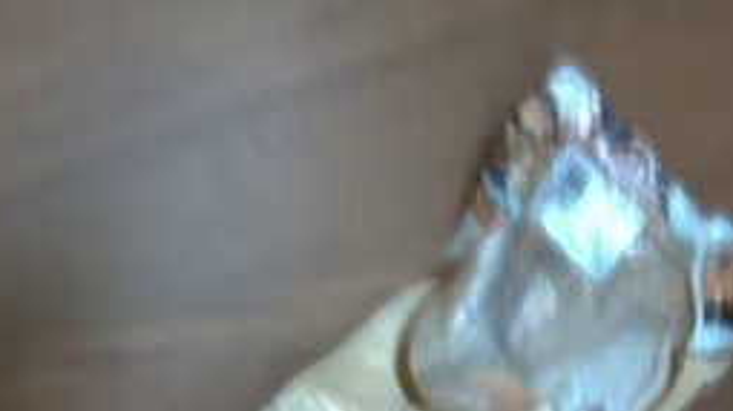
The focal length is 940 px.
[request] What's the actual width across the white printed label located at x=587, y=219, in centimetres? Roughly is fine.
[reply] 5
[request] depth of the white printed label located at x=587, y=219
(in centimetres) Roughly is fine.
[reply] 40
